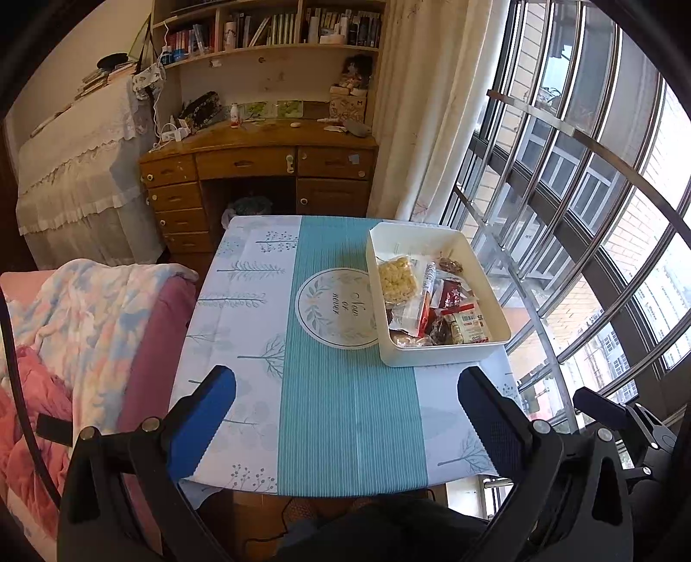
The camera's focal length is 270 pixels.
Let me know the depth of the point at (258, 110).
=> Close to 1275 mm.
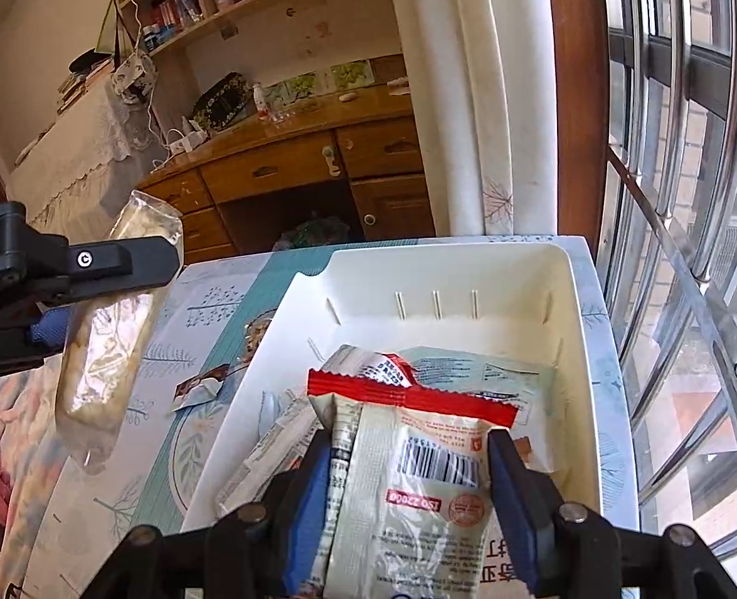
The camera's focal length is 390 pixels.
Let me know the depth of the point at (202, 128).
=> Close to 1311 mm.
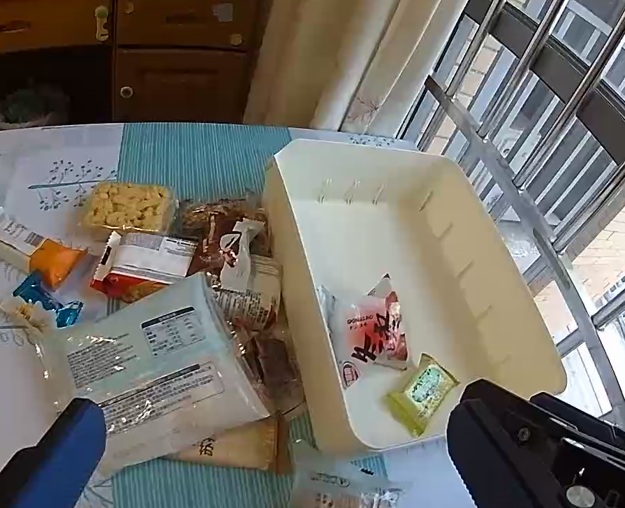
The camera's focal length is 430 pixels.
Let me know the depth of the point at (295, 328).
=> Close to 380 mm.
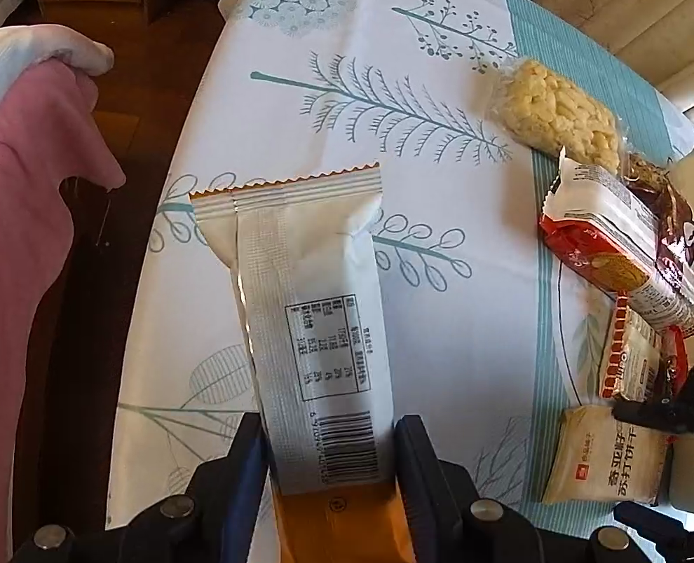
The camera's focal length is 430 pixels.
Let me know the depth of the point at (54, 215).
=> Close to 431 mm.
